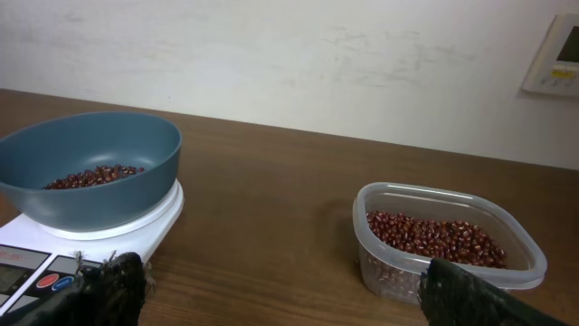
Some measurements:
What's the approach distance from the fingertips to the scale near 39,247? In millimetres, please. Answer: 145
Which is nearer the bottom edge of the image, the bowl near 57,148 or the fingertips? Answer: the fingertips
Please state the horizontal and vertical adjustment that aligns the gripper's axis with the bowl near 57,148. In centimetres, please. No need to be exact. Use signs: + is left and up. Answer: (27, -5)
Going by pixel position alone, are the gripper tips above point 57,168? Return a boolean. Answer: false
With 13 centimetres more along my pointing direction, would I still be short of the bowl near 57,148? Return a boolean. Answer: true
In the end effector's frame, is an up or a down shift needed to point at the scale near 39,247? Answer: down
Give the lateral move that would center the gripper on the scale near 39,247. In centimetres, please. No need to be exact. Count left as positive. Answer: 24
